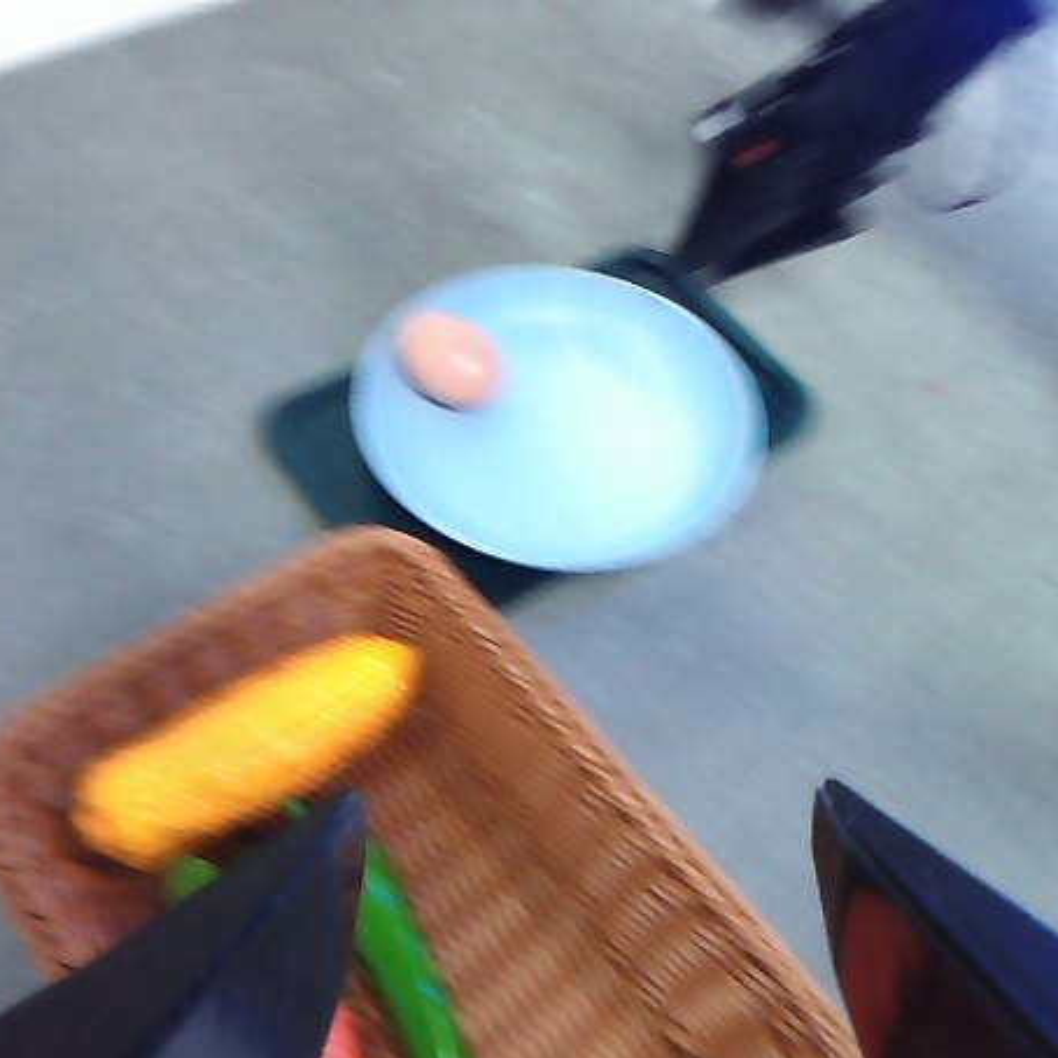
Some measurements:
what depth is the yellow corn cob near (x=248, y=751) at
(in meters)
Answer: Approx. 0.400 meters.
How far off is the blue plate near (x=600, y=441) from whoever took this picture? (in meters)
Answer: Approx. 0.576 meters.
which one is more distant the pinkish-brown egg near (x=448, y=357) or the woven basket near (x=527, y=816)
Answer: The pinkish-brown egg.
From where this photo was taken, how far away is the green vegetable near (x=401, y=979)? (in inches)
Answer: Approx. 14.8 inches.
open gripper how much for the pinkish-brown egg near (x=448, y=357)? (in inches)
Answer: Approx. 2.3 inches.
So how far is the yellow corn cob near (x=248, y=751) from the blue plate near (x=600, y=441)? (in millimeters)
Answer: Approx. 259 millimeters.
